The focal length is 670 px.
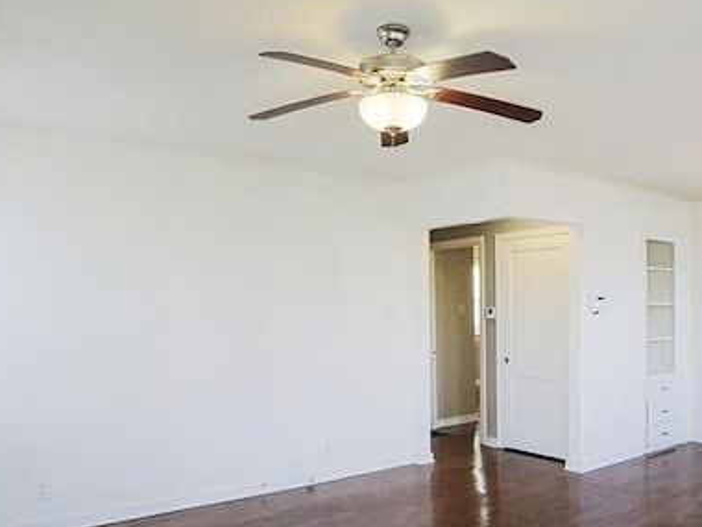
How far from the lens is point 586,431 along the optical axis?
5389mm

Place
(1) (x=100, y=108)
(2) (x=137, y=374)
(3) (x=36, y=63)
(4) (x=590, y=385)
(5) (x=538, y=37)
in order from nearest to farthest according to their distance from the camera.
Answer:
(5) (x=538, y=37) → (3) (x=36, y=63) → (1) (x=100, y=108) → (2) (x=137, y=374) → (4) (x=590, y=385)

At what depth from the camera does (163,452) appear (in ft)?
15.3

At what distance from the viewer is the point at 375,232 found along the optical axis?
571 centimetres

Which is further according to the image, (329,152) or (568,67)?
(329,152)

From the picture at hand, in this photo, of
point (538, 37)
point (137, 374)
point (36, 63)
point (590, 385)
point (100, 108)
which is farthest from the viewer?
point (590, 385)

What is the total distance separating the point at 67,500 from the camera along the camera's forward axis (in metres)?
4.34

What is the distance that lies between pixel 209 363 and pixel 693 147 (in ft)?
11.9

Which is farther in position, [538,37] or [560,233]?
[560,233]

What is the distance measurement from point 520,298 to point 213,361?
115 inches

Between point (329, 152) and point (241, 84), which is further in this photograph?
point (329, 152)

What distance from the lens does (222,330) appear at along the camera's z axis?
16.2 ft

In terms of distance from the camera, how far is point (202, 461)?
15.8ft

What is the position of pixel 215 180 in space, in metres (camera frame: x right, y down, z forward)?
(-0.95, -0.58, 4.96)

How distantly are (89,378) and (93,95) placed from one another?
1.83 metres

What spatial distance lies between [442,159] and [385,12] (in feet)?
8.06

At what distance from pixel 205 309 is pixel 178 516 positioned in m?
1.40

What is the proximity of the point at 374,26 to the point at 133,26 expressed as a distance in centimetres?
93

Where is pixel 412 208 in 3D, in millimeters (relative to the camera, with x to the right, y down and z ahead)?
(552, -479, 5889)

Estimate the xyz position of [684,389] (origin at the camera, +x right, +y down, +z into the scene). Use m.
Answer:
(3.35, 1.26, 6.40)

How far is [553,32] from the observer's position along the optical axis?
2.63 m

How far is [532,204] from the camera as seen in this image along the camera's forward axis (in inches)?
199

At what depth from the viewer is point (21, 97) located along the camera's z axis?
373 centimetres
